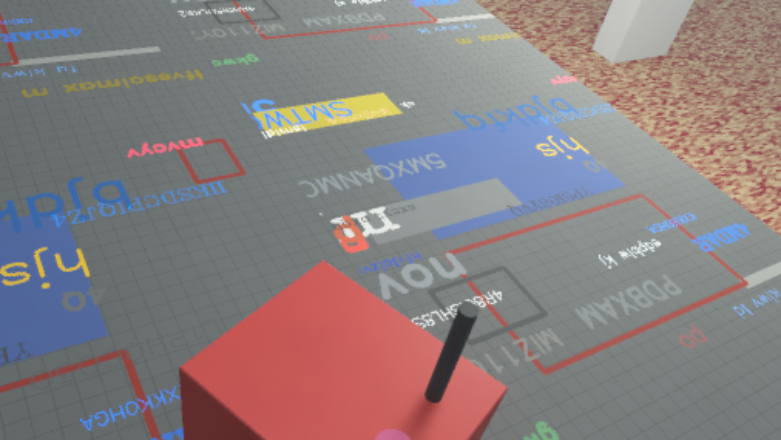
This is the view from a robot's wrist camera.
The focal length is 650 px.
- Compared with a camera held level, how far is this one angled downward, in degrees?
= 40
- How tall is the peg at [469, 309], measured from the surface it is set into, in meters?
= 0.05
